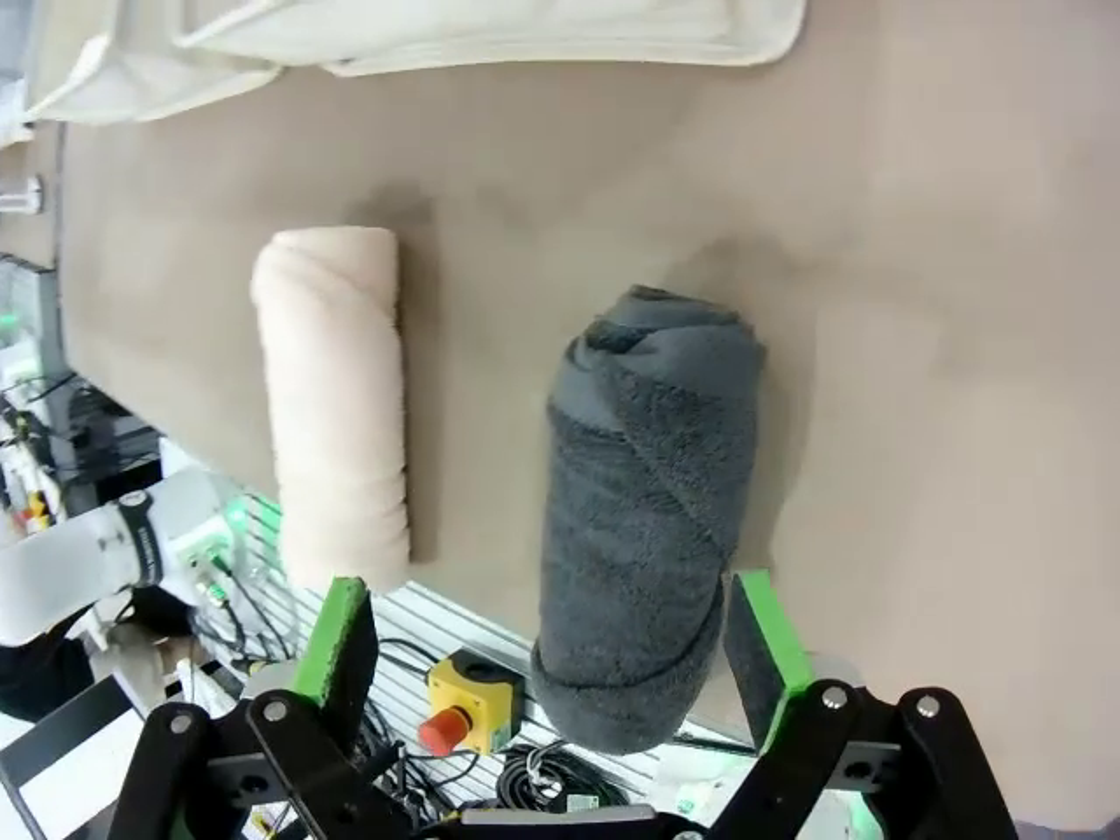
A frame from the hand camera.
### If you measured from the camera, would the dark grey towel at [651, 406] or the cream-pink towel roll at [324, 280] be closer? Reply in plain English.
Should be the dark grey towel.

### Verify: width of the dark grey towel at [651, 406] > 10 centimeters? (yes/no)
no

### Between the dark grey towel at [651, 406] and the cream-pink towel roll at [324, 280], what's the distance? Answer in cm. Reply in plain English.
approx 18.6 centimeters

